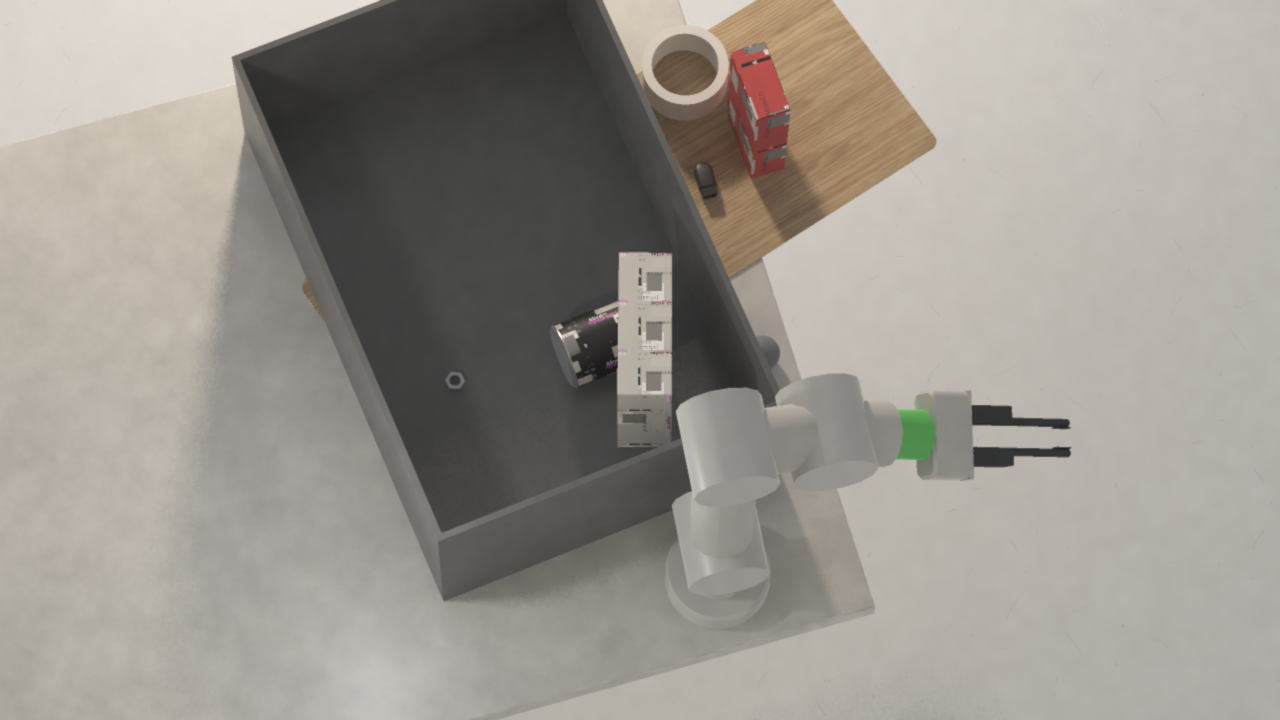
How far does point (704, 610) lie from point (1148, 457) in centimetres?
98.0

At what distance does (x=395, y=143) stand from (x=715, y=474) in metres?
0.819

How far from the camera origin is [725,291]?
5268 millimetres

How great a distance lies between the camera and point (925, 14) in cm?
631.0

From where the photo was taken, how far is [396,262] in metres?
5.491

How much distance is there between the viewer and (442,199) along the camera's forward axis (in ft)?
18.101

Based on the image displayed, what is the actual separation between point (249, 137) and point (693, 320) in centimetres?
54.1

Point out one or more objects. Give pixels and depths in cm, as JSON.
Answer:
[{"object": "nut", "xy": [451, 377], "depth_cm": 544.0}, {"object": "box", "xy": [644, 349], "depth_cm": 524.4}]

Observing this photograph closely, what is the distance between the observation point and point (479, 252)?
5496 millimetres

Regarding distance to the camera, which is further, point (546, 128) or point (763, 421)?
point (546, 128)

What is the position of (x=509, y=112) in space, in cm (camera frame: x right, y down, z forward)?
(-14.8, -28.1, 555.3)

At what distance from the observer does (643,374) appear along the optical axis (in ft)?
17.143

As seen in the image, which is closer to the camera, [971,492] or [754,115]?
[754,115]

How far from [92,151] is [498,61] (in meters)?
0.471

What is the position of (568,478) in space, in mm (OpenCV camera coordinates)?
(-79, 131, 5408)

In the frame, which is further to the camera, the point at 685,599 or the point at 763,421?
the point at 685,599

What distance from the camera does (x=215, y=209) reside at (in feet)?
18.088

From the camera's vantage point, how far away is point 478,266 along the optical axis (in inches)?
216.17
